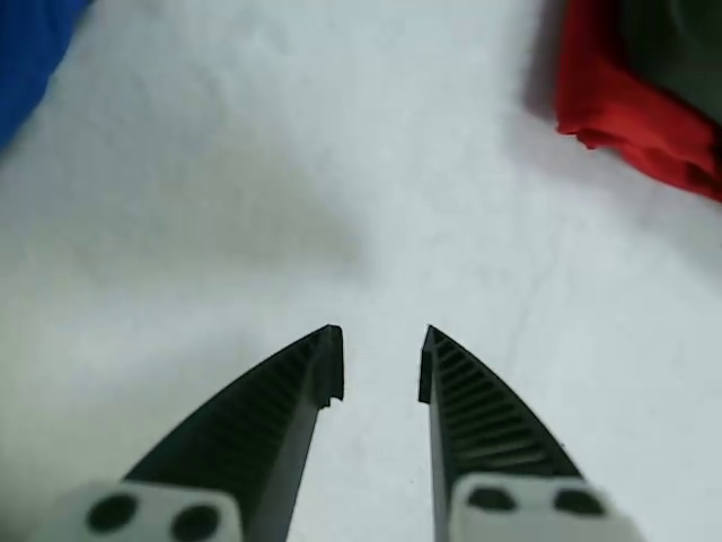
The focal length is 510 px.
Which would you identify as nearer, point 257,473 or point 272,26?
point 257,473

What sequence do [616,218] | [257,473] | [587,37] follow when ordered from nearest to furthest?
[257,473] < [587,37] < [616,218]

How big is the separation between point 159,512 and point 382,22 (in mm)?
126

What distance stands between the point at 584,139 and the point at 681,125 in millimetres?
22

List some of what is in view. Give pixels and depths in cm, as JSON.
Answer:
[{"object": "red shirt", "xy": [632, 102], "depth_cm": 12.5}]

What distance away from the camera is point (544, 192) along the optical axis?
0.503ft

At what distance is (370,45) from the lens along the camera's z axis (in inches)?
5.54

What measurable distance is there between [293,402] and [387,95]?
8.8cm

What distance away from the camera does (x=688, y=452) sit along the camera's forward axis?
0.574ft

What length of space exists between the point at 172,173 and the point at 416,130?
6.9 cm

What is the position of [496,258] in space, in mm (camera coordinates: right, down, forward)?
(43, -2, 156)

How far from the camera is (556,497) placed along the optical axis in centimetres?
7.6

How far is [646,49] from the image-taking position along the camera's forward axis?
119mm

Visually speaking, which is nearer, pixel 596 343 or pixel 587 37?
pixel 587 37

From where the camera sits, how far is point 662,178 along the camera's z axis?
0.14m

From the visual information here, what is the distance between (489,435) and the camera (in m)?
0.09

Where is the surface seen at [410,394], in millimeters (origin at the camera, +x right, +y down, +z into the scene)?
(17, 41, 161)

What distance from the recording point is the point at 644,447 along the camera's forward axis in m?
0.17
